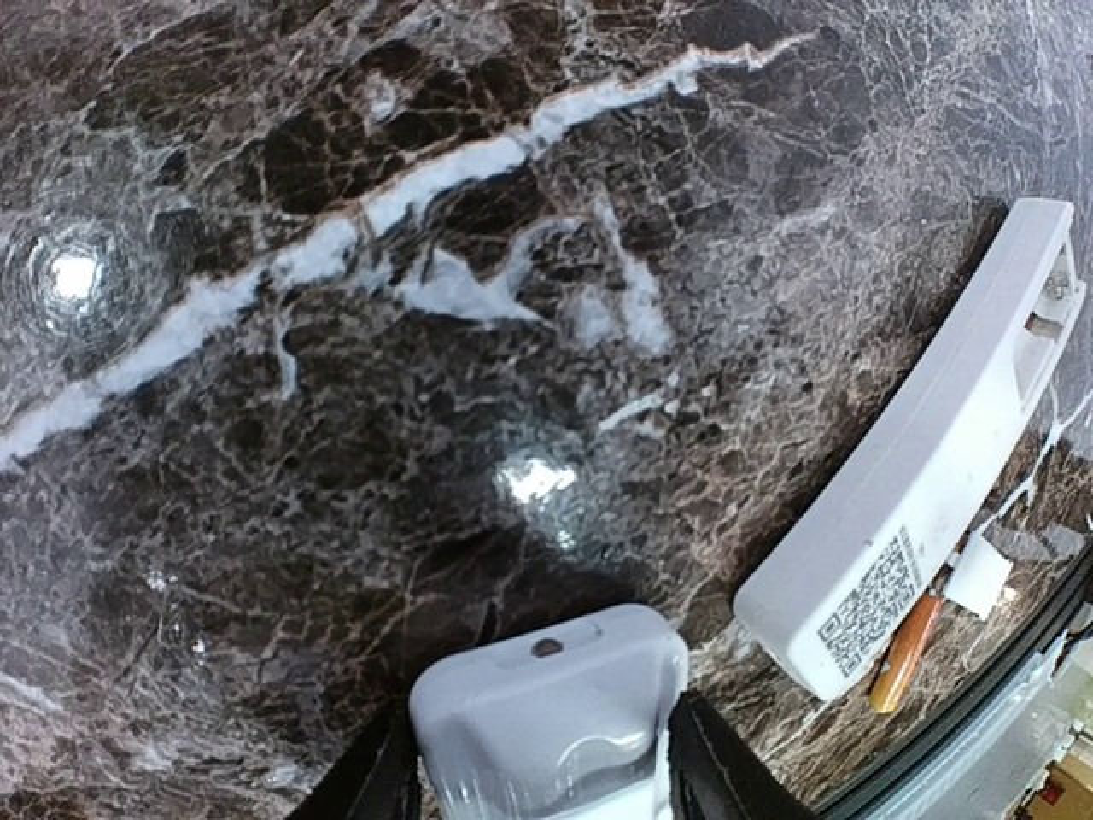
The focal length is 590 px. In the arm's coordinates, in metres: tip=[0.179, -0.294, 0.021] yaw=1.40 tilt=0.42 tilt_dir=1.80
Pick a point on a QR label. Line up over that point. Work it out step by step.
QR label: pixel (878, 602)
Spot straight below the gripper: (545, 723)
Offset right in the picture ≈ 0.070 m
Offset up in the picture ≈ 0.010 m
Picture right, in the arm's axes = (cos(yaw), sin(yaw)) = (cos(1.40), sin(1.40)) = (0.170, 0.985)
Picture up, in the arm's axes = (-sin(yaw), cos(yaw)) = (-0.985, 0.170)
Move = offset right · picture right + offset up · picture up = 0.070 · (0.170, 0.985) + 0.010 · (-0.985, 0.170) = (0.002, 0.071) m
New position = tip + move = (0.179, -0.294) + (0.002, 0.071) = (0.181, -0.223) m
Distance to move = √(0.002² + 0.071²) = 0.071 m
Already lined up (within 0.02 m)? 0.071 ≥ 0.02, so no
